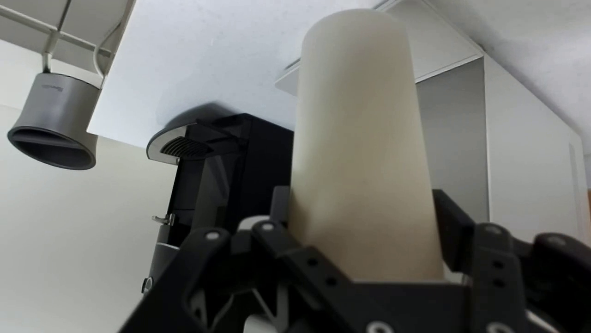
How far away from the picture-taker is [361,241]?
0.13m

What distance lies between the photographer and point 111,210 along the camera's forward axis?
98.5 centimetres

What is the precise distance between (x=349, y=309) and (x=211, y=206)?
44.3cm

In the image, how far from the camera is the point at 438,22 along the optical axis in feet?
0.85

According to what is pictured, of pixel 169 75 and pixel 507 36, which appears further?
pixel 169 75

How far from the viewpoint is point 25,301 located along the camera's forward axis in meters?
0.86

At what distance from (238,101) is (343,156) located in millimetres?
361

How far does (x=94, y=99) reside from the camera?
0.79 metres

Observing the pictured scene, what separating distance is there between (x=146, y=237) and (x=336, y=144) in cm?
102.9

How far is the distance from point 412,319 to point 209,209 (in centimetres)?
44.2

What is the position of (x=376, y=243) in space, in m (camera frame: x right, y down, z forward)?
(0.029, 0.028, 0.127)

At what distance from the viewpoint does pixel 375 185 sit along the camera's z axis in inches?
5.32

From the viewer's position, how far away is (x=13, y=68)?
2.499 feet

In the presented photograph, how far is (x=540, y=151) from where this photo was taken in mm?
330

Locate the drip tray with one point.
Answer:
(287, 80)

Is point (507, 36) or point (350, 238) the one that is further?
point (507, 36)

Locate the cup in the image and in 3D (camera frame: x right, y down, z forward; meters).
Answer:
(359, 138), at (0.026, -0.012, 0.143)

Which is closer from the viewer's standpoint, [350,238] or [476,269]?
[476,269]

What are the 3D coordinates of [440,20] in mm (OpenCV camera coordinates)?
(108, -112, 256)
